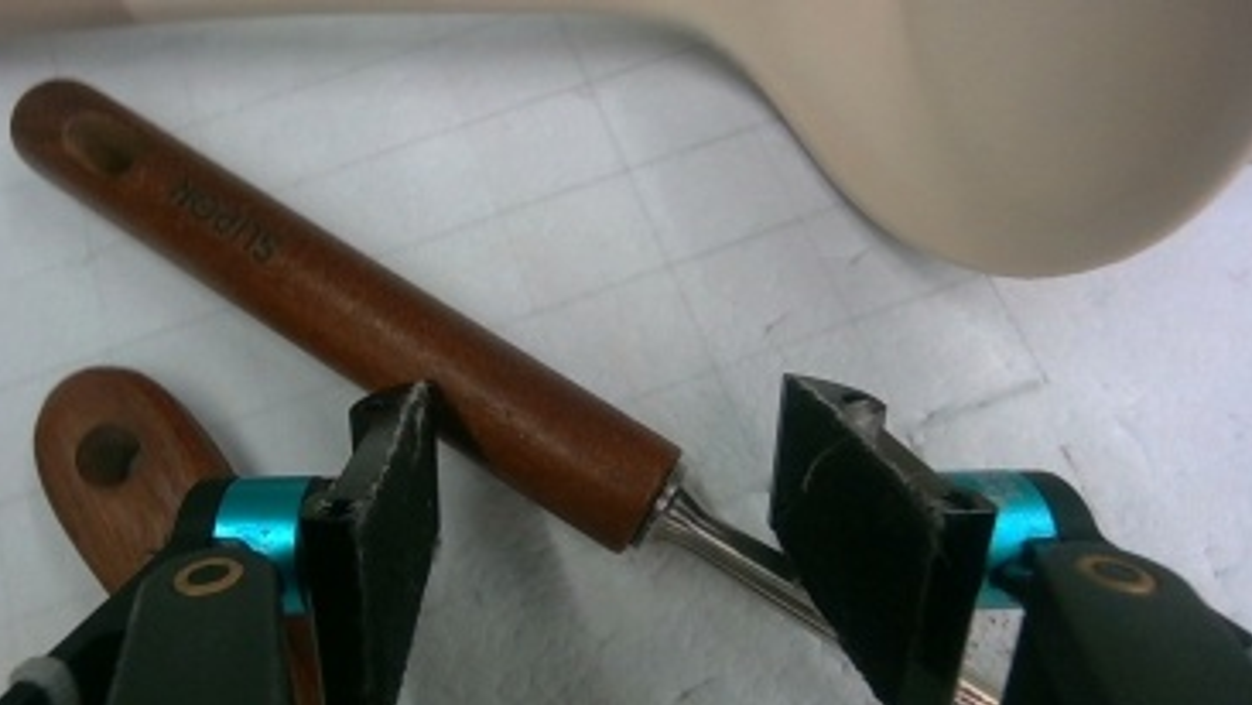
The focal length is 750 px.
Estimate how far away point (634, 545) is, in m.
0.11
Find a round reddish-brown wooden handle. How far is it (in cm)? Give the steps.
Pixel: (336, 309)
Edges: (309, 350), (368, 258)
Size in pixels = √((368 − 309)² + (350 − 258)²) = 109 px
Actual size ≈ 1.7 cm
Depth = focal length × actual size ÷ size in pixels = 750 × 1.7 ÷ 109 = 11.7 cm
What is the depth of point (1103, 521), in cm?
11.1
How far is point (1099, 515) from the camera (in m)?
0.11
